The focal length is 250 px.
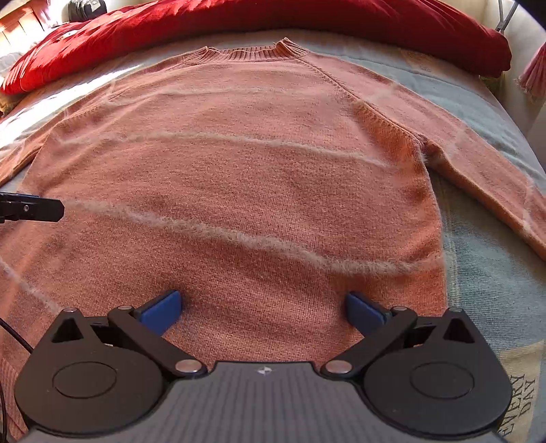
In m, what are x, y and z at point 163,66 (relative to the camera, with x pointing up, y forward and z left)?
(0.283, 0.333, 0.171)

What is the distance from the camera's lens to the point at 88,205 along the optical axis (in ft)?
0.578

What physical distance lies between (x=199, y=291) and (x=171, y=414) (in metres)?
0.103

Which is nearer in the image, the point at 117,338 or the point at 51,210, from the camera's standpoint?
the point at 117,338

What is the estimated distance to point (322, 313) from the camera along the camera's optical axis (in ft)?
0.429

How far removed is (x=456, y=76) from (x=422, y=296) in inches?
19.58

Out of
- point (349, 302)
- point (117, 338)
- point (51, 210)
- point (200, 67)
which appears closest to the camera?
point (117, 338)

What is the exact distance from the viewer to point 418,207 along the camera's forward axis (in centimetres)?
16.1

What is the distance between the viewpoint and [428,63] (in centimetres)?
34.0

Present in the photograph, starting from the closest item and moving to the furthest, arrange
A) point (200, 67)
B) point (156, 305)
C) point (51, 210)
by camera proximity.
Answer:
point (156, 305), point (51, 210), point (200, 67)

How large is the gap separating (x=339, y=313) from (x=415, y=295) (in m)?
0.050

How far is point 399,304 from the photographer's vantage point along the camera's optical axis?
130 millimetres

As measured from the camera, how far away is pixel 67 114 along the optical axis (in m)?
0.308

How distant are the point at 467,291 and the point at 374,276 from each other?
0.079 meters

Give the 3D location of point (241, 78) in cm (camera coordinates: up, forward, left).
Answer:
(18.5, 26.0, 2.9)

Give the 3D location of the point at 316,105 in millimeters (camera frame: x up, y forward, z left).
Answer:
(127, 222, -49)

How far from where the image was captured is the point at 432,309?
124mm

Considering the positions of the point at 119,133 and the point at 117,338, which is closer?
the point at 117,338

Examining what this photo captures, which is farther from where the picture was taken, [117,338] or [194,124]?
[194,124]

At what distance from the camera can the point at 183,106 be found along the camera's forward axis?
23.9cm

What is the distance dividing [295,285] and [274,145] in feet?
0.370

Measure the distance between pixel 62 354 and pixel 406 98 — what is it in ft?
1.187

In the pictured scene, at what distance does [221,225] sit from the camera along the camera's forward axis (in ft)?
0.520
